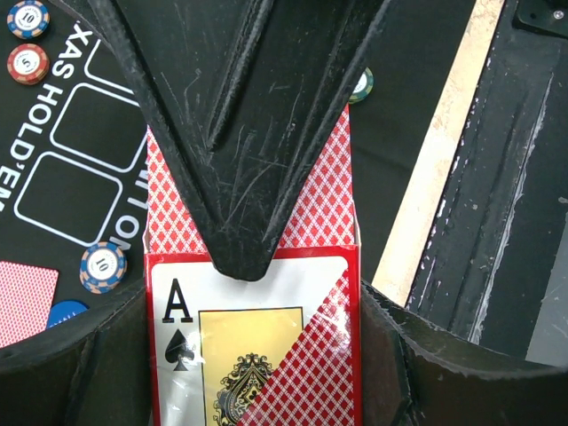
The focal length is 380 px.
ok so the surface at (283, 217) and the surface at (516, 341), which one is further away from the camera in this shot surface at (516, 341)
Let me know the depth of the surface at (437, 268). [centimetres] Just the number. 35.3
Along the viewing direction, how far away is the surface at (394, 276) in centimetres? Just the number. 35.3
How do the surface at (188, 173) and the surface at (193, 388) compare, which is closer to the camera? surface at (188, 173)
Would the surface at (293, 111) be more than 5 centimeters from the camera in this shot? yes
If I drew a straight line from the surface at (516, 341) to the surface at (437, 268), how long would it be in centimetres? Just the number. 9.1
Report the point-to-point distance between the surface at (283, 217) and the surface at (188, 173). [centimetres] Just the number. 2.5
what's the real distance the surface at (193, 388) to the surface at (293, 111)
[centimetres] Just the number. 8.2
